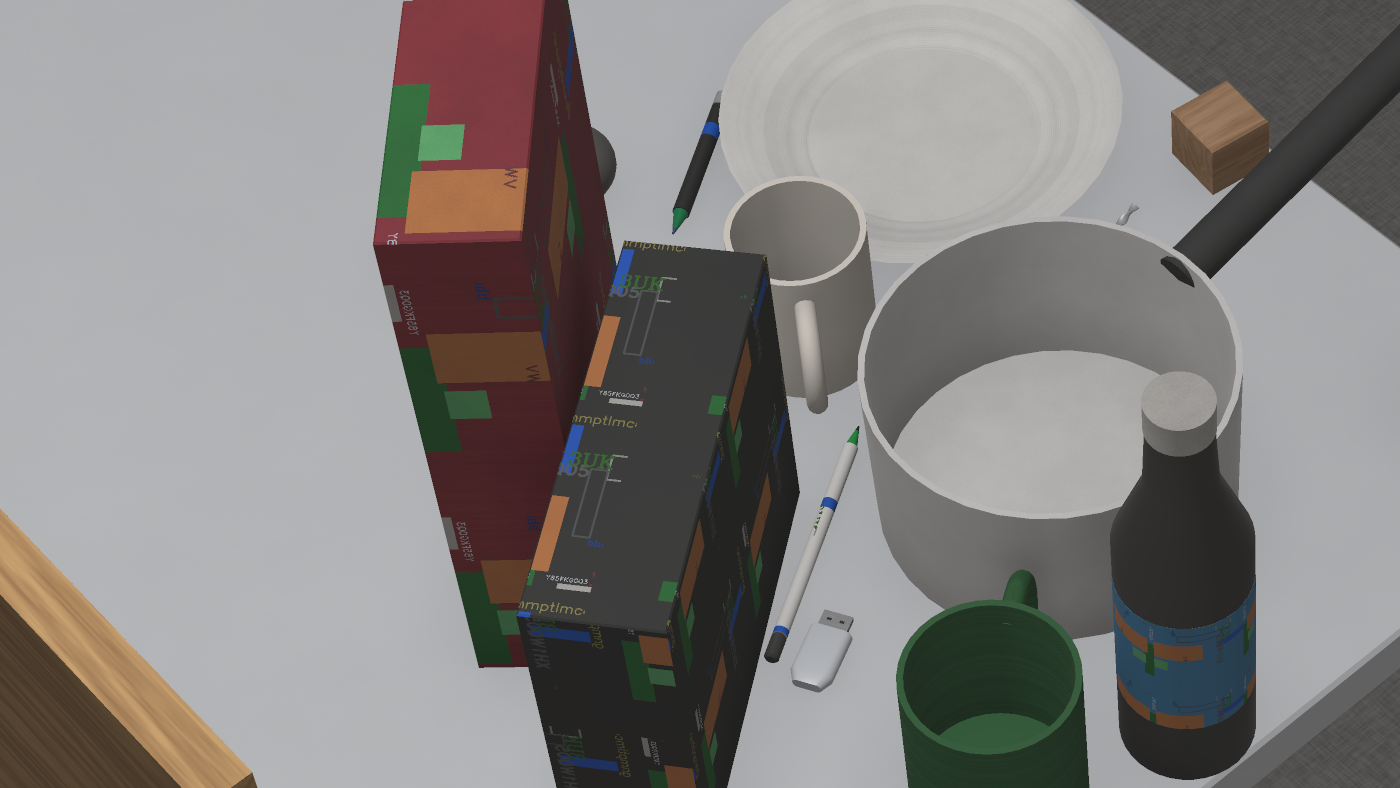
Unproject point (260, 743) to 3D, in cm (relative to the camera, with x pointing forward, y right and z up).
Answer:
(197.1, -19.7, -15.7)

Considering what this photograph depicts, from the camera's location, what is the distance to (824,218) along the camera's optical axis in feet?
6.726

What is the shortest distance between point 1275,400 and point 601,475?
1.217 feet

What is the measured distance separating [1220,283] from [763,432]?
0.274 meters

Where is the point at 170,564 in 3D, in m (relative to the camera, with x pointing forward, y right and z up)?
(2.038, -0.246, -0.079)

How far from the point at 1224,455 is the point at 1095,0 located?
3.975 feet

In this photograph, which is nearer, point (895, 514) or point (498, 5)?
point (498, 5)

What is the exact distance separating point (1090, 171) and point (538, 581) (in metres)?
0.435

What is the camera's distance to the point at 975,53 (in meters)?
2.176

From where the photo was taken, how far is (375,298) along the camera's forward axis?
2124mm

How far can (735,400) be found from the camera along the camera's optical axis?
1.858 m

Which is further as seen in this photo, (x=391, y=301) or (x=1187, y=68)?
(x=1187, y=68)

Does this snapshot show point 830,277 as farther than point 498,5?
Yes

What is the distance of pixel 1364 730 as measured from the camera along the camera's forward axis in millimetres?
2699

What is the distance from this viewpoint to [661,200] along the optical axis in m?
2.144

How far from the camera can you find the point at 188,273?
2146 millimetres

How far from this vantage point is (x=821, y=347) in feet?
6.664
